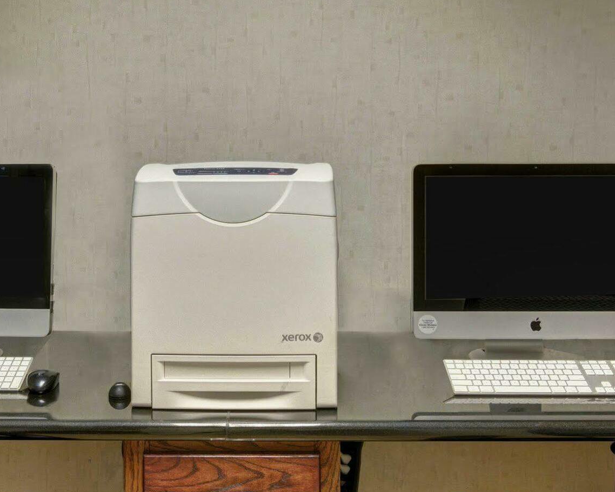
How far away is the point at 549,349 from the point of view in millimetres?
1973

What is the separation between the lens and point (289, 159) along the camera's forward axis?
7.09 feet

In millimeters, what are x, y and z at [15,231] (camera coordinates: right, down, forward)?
(-707, -34, 1788)

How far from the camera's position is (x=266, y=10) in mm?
2112

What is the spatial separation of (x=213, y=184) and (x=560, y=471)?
1.45m

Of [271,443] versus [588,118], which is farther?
[588,118]

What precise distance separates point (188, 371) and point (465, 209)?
790 millimetres

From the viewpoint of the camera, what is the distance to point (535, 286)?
6.15ft

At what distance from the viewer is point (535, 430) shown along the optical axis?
1.50 m

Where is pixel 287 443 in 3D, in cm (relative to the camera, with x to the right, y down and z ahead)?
(-4, 39, 153)

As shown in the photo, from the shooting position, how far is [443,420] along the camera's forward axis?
1500mm

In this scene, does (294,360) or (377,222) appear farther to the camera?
(377,222)

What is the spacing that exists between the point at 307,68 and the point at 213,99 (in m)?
0.28

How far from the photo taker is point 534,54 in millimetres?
2172

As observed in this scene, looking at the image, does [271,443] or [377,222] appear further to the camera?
[377,222]

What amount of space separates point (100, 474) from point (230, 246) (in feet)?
3.63

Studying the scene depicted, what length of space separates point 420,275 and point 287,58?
74 centimetres

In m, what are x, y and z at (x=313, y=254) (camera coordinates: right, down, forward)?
(0.01, 0.02, 1.48)

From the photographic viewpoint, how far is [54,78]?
2.09 meters

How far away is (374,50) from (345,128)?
234 mm

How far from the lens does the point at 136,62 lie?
6.89 feet
